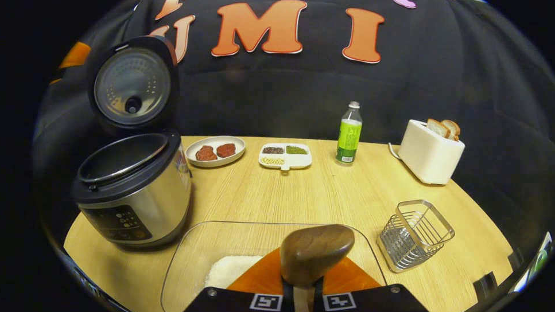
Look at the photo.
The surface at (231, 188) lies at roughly 430 mm from the camera.
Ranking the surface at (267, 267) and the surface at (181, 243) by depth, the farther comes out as the surface at (181, 243).
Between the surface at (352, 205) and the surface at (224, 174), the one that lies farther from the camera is the surface at (224, 174).
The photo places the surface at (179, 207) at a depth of 270 mm.
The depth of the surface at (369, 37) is 522 mm.
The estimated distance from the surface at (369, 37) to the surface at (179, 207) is 861 mm.
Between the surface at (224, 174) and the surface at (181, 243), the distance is 257 mm.
